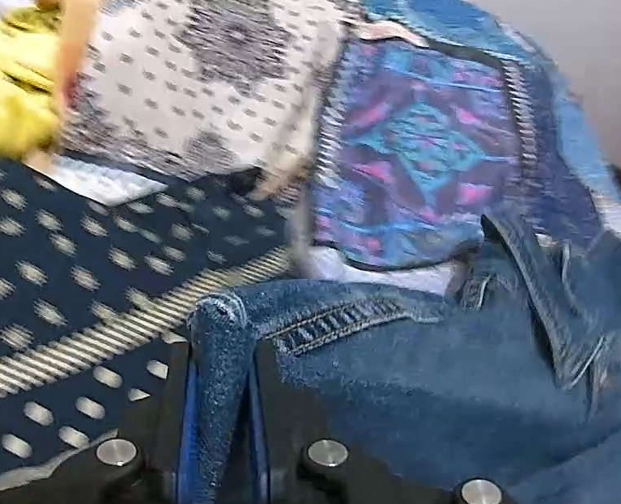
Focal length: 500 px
In this picture, how far from the camera is point x=118, y=368 in m? Reply in plain English.
Maybe 0.227 meters.
Say which is nearer to the lens: point x=25, y=267 or point x=525, y=123. Reply in plain English.
Point x=25, y=267 is in front.
Can you tell how far point x=328, y=8 is from the camera in m? Reply in plain English.
The depth is 0.463 meters.
Distance from camera: which is greater, point x=209, y=336 or point x=153, y=229? Reply in plain English.
Point x=153, y=229 sits farther back.
Report the depth value at point x=466, y=220. Measure in m. Reply in plain English.
It's roughly 0.380 meters from the lens.
What's the distance between point x=328, y=8 and point x=25, y=267 in m? Reply in plain English.
Roughly 0.388 meters in a straight line.
